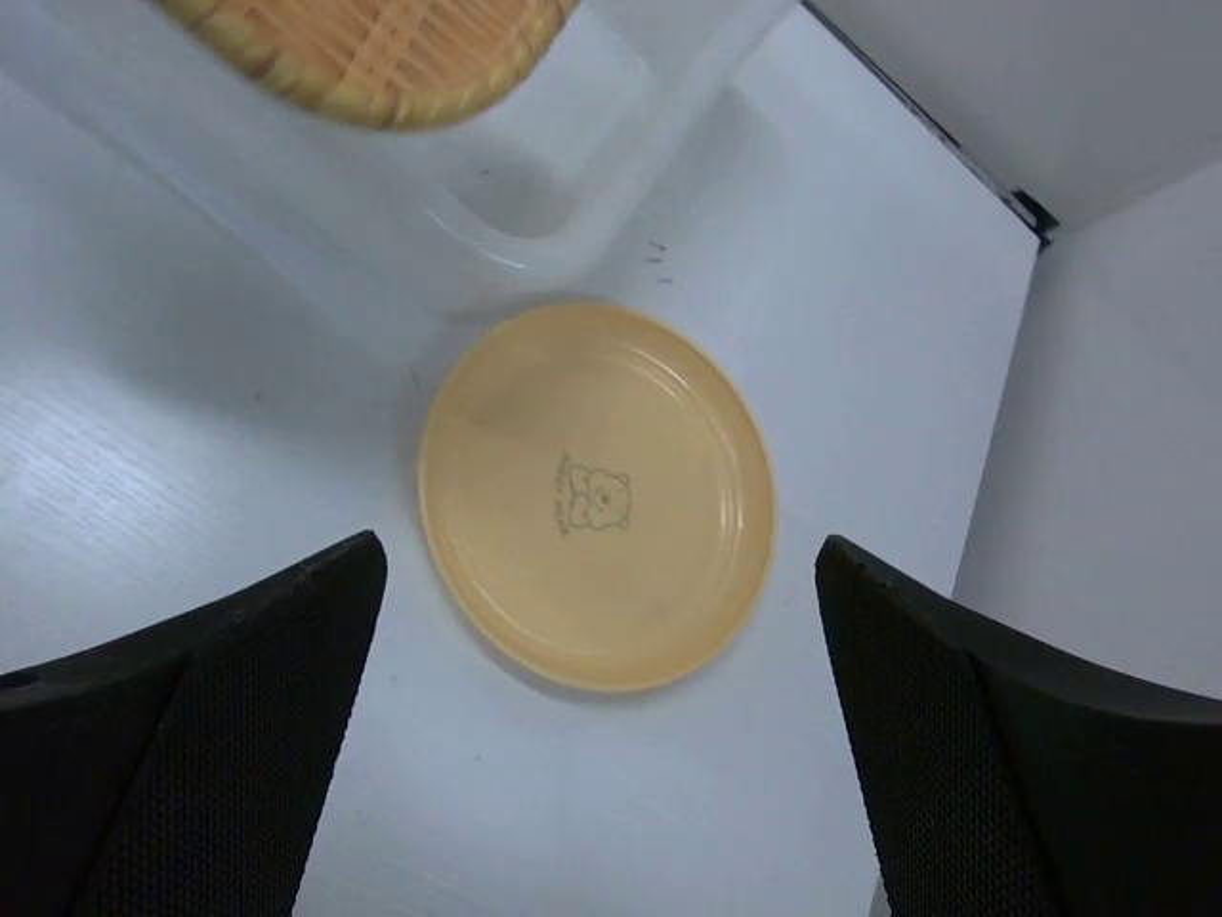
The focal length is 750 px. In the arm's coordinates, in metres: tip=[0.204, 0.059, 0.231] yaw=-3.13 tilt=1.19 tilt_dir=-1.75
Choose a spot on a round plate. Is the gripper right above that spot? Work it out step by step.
Round plate: pixel (596, 493)
Spot straight below the gripper: (405, 614)
Error right in the picture: about 0.095 m
Error up in the picture: about 0.066 m
Picture right, in the arm's axes = (cos(yaw), sin(yaw)) = (cos(-3.13), sin(-3.13)) = (-1.000, -0.012)
Picture up, in the arm's axes = (-sin(yaw), cos(yaw)) = (0.012, -1.000)
Move = error right * picture right + error up * picture up = 0.095 * (-1.000, -0.012) + 0.066 * (0.012, -1.000) = (-0.094, -0.067) m
Goal = tip + move = (0.204, 0.059) + (-0.094, -0.067) = (0.110, -0.008) m
Distance to move = sqrt((-0.094)^2 + (-0.067)^2) = 0.115 m
Lined up (within 0.02 m)? 0.115 >= 0.02, so no
